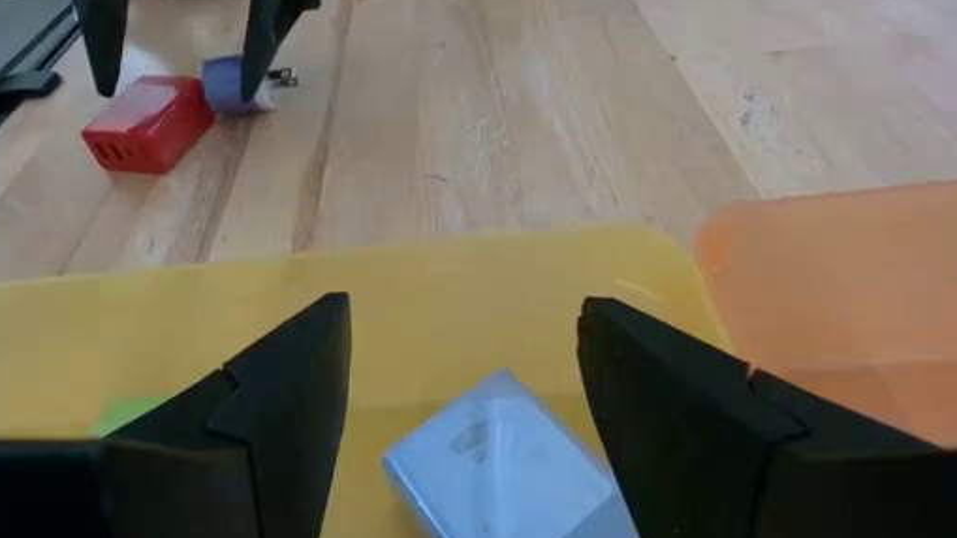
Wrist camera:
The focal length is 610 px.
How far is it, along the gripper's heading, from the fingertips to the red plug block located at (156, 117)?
About 21.6 centimeters
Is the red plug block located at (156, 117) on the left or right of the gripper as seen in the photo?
Left
